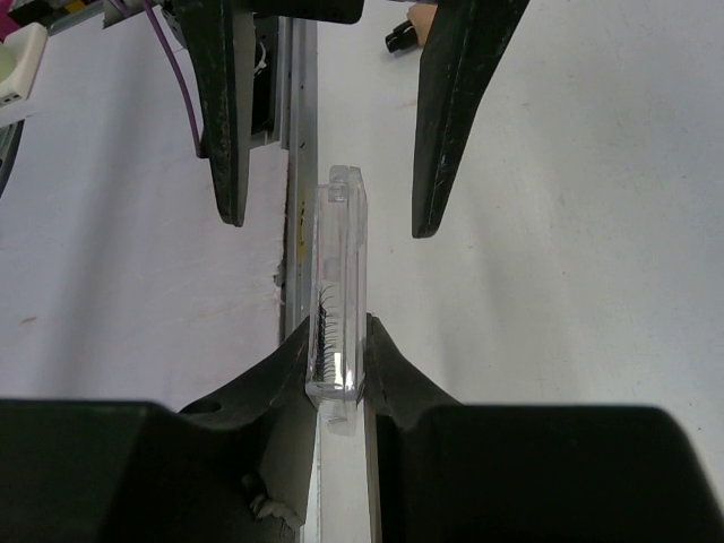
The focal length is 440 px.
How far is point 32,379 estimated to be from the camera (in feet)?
1.58

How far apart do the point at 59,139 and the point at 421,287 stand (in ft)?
2.09

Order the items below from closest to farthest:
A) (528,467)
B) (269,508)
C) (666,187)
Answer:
(528,467)
(269,508)
(666,187)

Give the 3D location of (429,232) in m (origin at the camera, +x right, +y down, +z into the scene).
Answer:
(0.020, -0.014, 0.136)

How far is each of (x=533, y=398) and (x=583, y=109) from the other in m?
0.24

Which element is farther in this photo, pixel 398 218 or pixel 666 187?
pixel 398 218

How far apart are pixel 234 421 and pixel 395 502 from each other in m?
0.03

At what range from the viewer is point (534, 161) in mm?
365

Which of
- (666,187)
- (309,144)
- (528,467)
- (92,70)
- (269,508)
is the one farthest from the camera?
(92,70)

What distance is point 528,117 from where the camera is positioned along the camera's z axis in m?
0.38

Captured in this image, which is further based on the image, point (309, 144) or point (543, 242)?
point (309, 144)

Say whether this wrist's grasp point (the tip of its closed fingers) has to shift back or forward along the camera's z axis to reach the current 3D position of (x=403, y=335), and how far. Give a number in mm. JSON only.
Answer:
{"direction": "forward", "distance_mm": 198}

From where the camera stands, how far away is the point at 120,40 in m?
0.72

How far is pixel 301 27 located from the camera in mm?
553

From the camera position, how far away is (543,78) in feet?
1.29

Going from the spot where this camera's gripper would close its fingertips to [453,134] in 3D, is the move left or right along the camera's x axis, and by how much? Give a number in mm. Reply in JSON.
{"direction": "right", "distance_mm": 31}

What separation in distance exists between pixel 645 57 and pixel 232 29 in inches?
15.51

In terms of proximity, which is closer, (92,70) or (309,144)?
(309,144)

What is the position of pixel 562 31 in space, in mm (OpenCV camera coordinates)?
(186, -230, 407)

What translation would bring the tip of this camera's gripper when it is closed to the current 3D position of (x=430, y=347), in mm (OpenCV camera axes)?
(58, 36, 187)

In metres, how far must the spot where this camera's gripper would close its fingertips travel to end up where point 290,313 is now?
0.26

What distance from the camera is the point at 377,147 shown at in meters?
0.43

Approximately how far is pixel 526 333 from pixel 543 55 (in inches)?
10.39

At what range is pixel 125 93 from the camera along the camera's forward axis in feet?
2.13

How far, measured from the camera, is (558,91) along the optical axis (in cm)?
38.3

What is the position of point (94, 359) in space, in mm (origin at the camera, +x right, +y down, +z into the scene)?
(-280, 85, 459)

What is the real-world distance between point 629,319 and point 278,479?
28.6 cm
